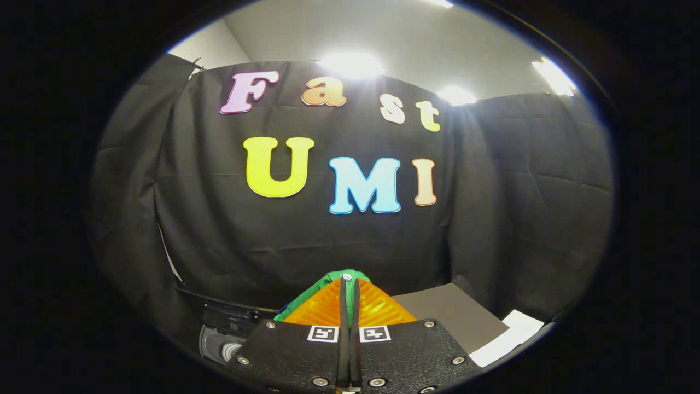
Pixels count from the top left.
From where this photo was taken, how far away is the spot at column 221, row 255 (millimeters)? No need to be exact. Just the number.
623
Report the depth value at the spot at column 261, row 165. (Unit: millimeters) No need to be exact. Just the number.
698
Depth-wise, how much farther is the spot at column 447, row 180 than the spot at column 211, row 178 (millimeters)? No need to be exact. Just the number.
426
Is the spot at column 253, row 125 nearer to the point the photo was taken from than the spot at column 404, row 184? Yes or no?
Yes.
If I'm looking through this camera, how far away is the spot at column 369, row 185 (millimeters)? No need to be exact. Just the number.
864
